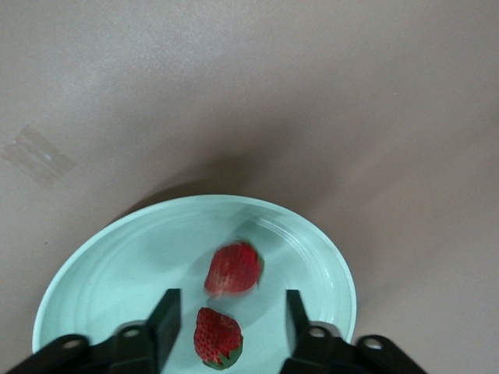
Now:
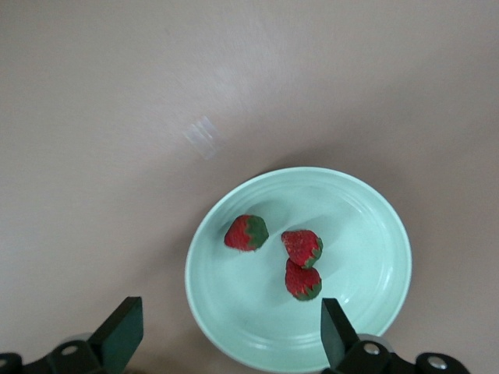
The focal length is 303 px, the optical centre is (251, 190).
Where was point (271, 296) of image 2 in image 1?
[181, 358]
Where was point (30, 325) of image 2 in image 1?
out of view
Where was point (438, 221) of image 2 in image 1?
[385, 236]
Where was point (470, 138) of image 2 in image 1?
[419, 129]
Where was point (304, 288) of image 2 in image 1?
[217, 355]
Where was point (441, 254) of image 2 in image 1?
[390, 273]
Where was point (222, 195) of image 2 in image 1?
[86, 239]
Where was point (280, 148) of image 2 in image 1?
[162, 165]
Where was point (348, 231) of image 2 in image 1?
[273, 265]
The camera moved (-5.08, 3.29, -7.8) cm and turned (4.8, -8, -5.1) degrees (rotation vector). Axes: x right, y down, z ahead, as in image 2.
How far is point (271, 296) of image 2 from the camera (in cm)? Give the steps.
In image 1: (181, 358)
Lens distortion: small
With the camera's turn undone = (181, 358) rotated by (-4.8, 8, 5.1) degrees = (206, 383)
Disparity in y = 383 - 296 = 87 px
Pixels from centre = 383 - 190 = 193 px
Depth = (focal length × move down - pixels from centre × move ahead) / disparity = (303 × 3.29 - 193 × (-7.8)) / 87 = (996.87 - (-1505.4)) / 87 = 2502.27 / 87 = 28.8 cm
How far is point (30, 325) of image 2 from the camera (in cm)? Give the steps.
In image 1: out of view, so can't triangulate
Depth by eye ≈ 28.9 cm
